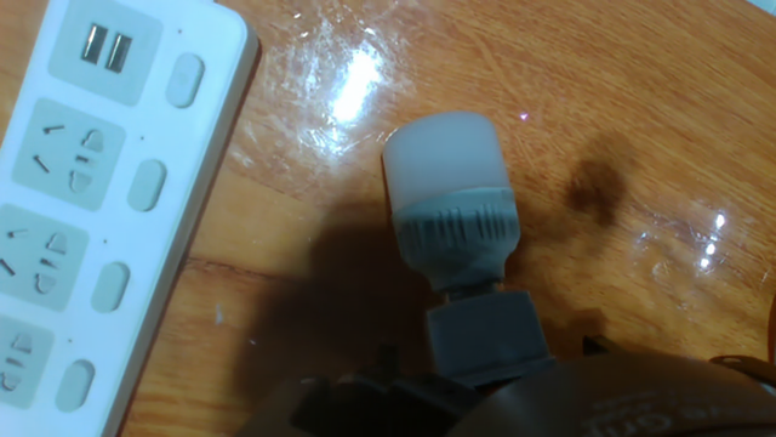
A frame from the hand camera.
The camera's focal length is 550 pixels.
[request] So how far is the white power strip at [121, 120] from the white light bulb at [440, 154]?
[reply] 11.9 centimeters
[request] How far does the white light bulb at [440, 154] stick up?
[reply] 5.1 centimeters
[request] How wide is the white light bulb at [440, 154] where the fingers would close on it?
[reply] 3.1 centimeters
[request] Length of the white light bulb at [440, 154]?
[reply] 4.6 centimeters
